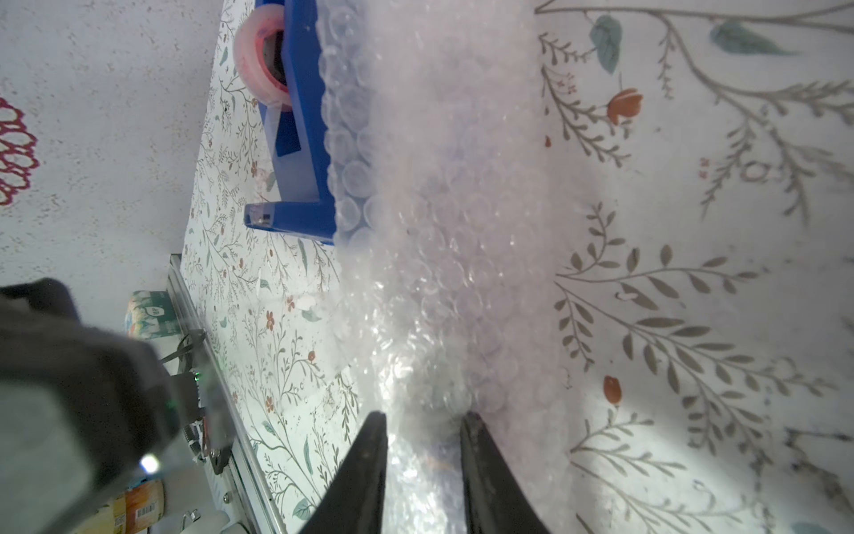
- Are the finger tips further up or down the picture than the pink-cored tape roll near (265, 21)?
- Down
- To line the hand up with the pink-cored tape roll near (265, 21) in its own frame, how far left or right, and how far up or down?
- 8.4cm left and 12.3cm up
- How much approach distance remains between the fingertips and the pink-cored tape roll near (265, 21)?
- About 12.8cm
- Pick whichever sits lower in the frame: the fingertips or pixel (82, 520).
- Pixel (82, 520)
